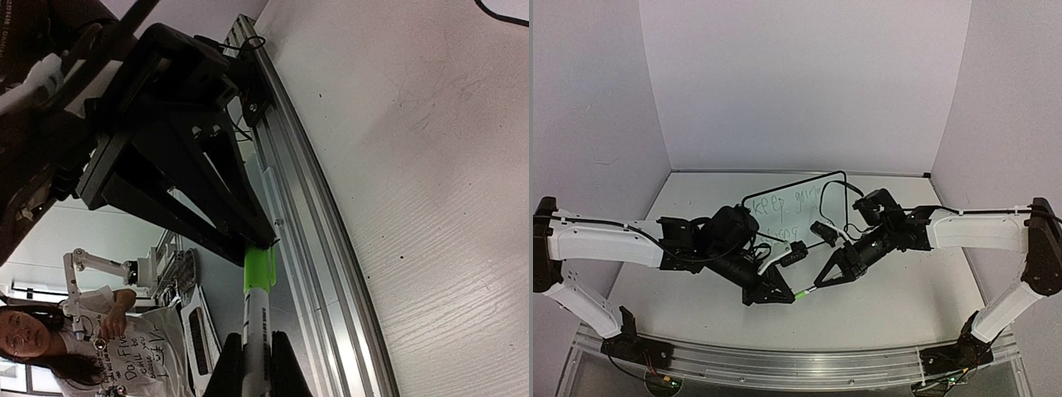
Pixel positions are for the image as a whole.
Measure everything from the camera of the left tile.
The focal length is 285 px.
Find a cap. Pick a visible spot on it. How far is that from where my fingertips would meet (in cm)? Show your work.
Where the fingertips would meet: pixel (265, 341), depth ≈ 9.4 cm
Cap: pixel (259, 268), depth ≈ 12.5 cm
Forward = object depth − fingertip depth = 12.5 − 9.4 = 3.1 cm
Right of the fingertips ≈ -0.2 cm
Down from the fingertips ≈ -2.0 cm
Total distance = √(forward² + right² + down²) = √(3.1² + (-0.2)² + (-2.0)²) = 3.7 cm
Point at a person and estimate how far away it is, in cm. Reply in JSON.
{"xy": [32, 335], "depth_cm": 61.0}
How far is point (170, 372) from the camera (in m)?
0.84
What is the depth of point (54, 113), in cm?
6.8
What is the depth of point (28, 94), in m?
0.06
